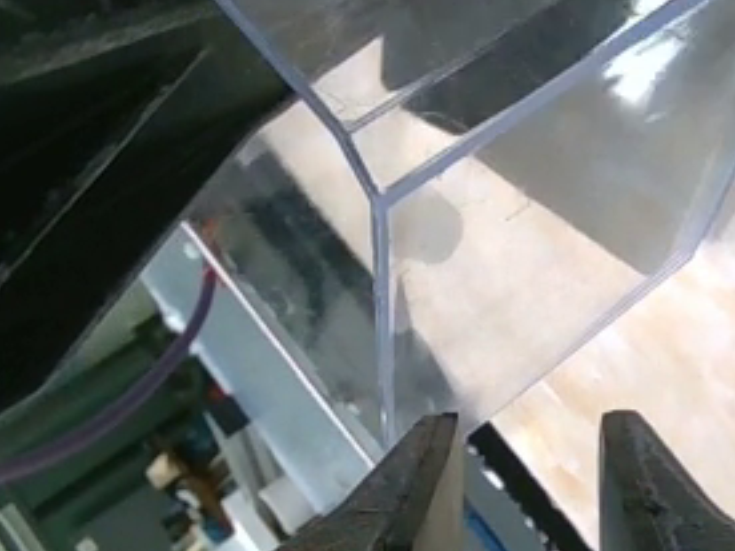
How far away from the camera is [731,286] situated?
0.182 metres

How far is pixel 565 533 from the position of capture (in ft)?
1.194

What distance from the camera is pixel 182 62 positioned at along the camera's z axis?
0.144 meters

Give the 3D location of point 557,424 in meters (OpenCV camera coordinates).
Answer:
(0.051, 0.040, 0.305)

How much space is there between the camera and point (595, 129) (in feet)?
0.416

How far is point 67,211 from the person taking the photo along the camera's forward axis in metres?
0.142

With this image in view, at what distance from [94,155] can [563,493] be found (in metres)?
0.234

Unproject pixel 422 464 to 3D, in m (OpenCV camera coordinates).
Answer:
(0.006, 0.020, 0.120)

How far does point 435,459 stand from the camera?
124 millimetres

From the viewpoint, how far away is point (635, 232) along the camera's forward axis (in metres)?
0.163

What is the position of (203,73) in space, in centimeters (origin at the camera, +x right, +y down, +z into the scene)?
(-2.0, -2.5, 14.8)

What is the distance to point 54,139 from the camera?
140 millimetres

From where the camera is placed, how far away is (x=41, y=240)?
0.508ft
